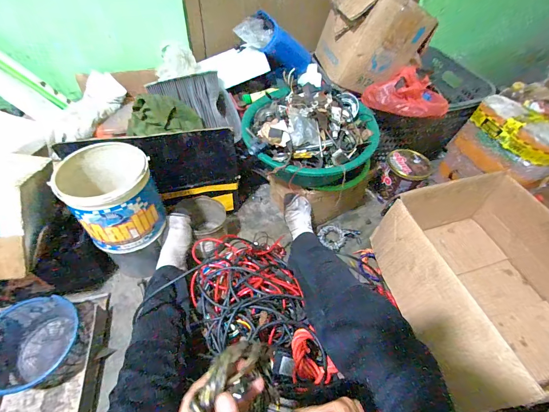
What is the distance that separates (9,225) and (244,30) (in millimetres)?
743

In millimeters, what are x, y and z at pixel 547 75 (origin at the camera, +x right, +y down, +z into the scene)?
(1560, -748, 1654)

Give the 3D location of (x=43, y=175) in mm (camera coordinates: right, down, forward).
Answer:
(-477, -63, 597)

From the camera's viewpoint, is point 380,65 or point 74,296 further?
point 380,65

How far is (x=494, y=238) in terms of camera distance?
2.944 ft

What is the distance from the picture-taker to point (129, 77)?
3.000ft

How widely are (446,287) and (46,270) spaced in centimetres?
95.2

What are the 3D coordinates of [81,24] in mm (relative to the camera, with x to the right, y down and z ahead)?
(-544, -514, 817)

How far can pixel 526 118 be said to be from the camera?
2.850ft

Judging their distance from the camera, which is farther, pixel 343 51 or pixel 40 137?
pixel 343 51

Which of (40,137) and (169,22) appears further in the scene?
(169,22)

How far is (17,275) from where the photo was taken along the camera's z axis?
1.816 feet

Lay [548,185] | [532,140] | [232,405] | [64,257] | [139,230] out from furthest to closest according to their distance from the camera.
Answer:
[548,185], [532,140], [64,257], [139,230], [232,405]

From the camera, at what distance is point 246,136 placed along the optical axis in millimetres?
749

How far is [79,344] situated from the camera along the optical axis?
679 millimetres

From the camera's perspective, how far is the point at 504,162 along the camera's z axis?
35.54 inches

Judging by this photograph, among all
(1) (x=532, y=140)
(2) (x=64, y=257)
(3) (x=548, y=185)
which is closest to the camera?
(2) (x=64, y=257)

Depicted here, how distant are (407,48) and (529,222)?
60.4cm

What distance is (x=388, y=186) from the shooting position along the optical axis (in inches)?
39.28

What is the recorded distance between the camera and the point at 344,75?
0.901m

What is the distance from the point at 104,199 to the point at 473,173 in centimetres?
105.3

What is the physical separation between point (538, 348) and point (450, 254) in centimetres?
29.8

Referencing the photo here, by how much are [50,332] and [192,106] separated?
2.235ft
